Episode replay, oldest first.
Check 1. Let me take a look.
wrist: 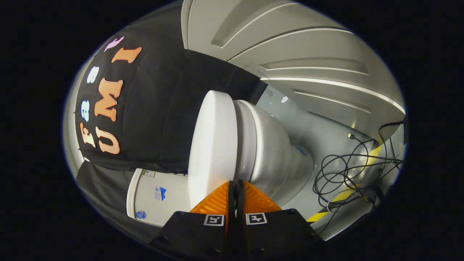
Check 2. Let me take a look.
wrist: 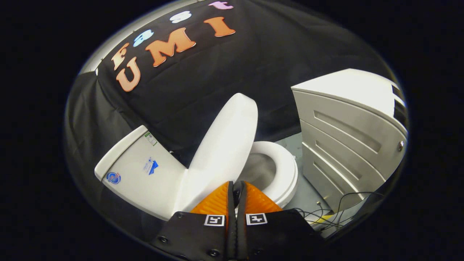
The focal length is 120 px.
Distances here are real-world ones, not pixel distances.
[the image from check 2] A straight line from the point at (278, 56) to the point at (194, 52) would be 0.69 meters long.
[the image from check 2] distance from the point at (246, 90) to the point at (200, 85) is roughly 0.39 meters
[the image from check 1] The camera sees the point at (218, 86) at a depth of 0.92 meters.
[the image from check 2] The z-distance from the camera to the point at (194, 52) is 0.69 meters.
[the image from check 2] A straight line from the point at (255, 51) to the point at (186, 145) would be 1.26 meters long.
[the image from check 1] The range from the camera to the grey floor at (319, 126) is 0.31 meters.
